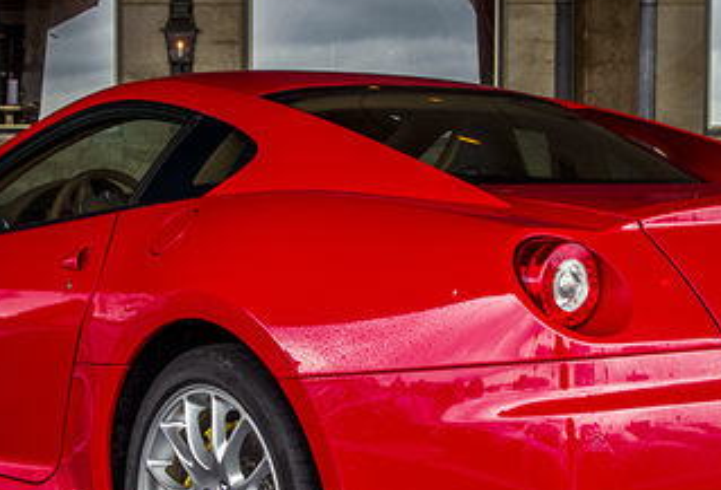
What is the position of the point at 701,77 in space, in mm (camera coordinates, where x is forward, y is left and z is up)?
(13535, -3550, 1737)

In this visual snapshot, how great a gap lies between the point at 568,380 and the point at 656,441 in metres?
0.18

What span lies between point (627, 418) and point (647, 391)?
6 centimetres

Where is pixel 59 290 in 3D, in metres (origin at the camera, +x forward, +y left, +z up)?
(2.96, 0.68, -0.10)

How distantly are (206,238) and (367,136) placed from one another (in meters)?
0.39

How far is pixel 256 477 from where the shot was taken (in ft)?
8.19

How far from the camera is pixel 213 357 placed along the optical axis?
2.52 meters

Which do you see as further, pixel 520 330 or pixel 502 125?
pixel 502 125

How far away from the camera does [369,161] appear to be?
258 cm

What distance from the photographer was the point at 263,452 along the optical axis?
2484 mm

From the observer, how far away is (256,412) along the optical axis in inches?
95.0

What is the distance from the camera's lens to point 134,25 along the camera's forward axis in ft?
45.3

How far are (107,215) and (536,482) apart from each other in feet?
4.22

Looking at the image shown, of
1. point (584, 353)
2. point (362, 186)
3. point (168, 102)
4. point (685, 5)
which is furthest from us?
point (685, 5)

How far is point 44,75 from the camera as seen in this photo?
46.9 ft

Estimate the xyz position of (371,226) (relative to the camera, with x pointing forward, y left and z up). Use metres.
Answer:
(2.39, -0.02, 0.03)

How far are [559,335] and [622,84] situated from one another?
11.3m

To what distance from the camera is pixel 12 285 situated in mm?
3116

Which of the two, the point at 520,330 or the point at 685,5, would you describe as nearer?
the point at 520,330

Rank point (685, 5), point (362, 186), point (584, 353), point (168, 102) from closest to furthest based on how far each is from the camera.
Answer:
1. point (584, 353)
2. point (362, 186)
3. point (168, 102)
4. point (685, 5)

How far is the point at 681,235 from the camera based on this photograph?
2310mm

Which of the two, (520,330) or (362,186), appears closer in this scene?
(520,330)

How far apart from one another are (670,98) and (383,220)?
1166cm
